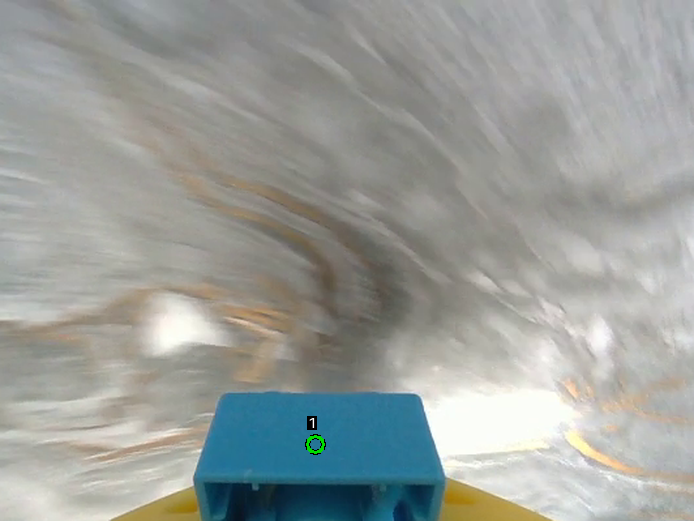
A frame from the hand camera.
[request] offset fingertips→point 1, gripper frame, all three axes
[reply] 1 mm to the left, 26 mm up and 14 mm back from the fingertips.
